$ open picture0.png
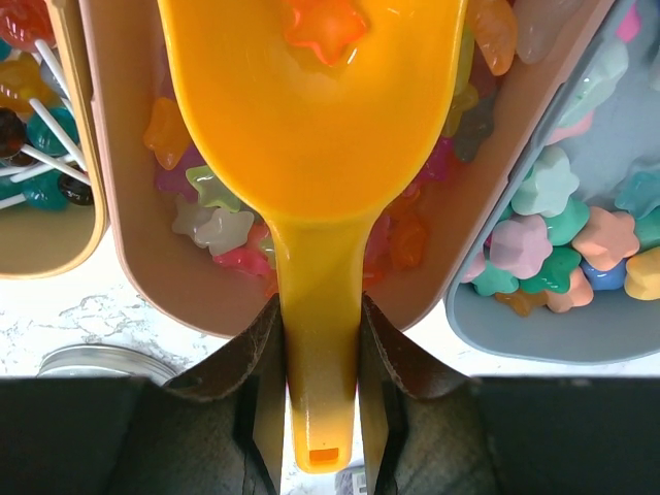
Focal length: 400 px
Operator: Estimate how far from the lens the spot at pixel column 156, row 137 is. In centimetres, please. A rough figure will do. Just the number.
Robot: 12
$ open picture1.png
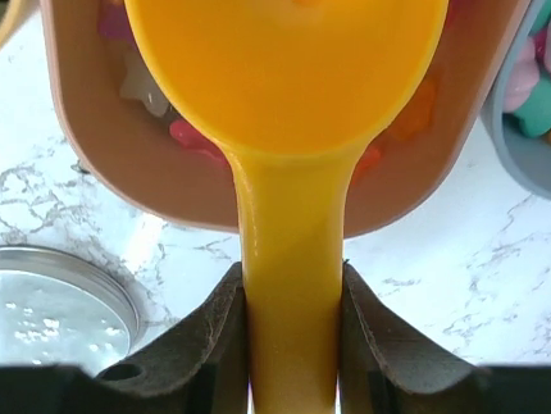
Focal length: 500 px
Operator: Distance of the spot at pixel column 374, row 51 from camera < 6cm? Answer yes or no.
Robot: No
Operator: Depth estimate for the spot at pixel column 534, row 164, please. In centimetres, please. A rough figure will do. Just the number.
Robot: 14
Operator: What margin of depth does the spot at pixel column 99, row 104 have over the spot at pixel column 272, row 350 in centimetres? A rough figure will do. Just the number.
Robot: 3
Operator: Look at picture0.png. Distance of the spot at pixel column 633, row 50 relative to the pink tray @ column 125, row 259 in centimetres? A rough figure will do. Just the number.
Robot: 16
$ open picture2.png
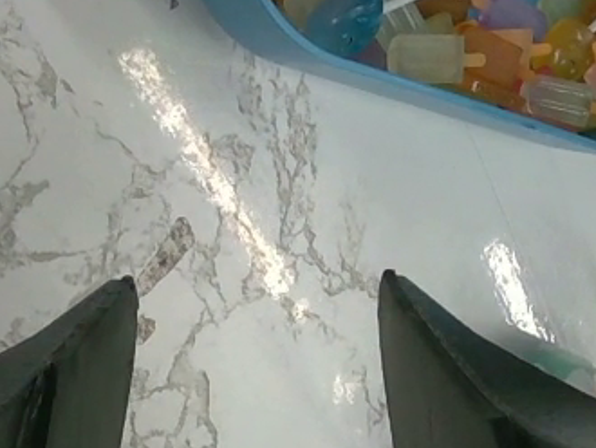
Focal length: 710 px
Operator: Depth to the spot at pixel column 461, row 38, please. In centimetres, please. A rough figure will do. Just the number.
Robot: 21
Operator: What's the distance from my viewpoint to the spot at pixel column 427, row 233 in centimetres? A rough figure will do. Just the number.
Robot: 25
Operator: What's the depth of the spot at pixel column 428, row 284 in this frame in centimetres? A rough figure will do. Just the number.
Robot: 26
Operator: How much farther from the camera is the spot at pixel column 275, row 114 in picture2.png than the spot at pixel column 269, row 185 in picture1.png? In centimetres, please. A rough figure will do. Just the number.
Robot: 12
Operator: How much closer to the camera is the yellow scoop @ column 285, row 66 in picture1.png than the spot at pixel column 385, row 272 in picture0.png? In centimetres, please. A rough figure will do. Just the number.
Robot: 7
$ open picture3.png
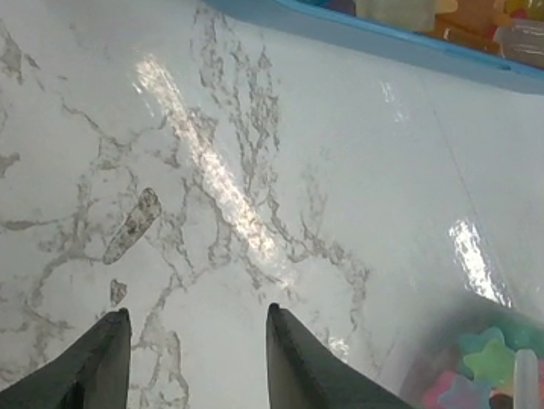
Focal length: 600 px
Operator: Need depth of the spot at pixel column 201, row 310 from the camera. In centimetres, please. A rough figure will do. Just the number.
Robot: 20
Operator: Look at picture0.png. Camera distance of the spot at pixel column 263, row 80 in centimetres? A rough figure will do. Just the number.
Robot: 8
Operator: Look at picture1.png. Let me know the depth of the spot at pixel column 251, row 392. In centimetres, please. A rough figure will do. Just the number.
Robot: 12
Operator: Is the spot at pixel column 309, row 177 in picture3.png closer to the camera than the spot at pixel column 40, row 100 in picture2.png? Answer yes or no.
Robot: No
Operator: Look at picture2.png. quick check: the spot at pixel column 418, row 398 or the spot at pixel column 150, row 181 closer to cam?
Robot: spot at pixel column 418, row 398
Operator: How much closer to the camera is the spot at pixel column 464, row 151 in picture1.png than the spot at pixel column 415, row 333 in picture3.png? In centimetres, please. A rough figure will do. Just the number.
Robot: 7
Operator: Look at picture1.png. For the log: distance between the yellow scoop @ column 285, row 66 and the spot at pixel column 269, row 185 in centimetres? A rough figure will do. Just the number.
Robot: 2
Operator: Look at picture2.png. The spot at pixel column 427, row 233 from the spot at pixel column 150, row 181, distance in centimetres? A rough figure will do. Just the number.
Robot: 10
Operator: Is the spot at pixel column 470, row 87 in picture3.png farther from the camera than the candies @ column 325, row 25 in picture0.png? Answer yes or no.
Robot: Yes
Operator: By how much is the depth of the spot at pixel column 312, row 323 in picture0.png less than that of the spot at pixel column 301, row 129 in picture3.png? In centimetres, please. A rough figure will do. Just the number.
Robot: 10
